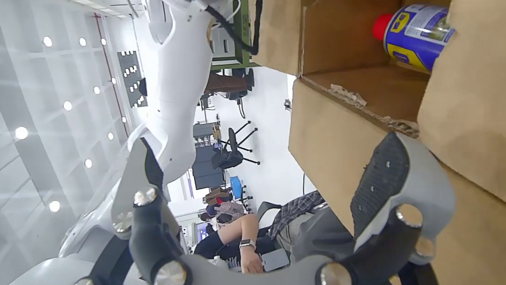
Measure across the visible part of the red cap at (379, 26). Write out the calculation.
Actual size ≈ 3.1 cm
Endpoints: (375, 38), (385, 14)
Size in pixels = √((385 - 375)² + (38 - 14)²) = 26 px
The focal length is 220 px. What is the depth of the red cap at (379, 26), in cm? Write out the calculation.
Distance from the camera = focal length × actual size / size in pixels = 220 × 3.1 / 26 = 26.2 cm
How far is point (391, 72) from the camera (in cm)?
29.2
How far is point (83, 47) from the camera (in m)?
4.984
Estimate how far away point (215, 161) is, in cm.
370.8
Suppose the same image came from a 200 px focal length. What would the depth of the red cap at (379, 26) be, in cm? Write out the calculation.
Distance from the camera = focal length × actual size / size in pixels = 200 × 3.1 / 26 = 23.8 cm
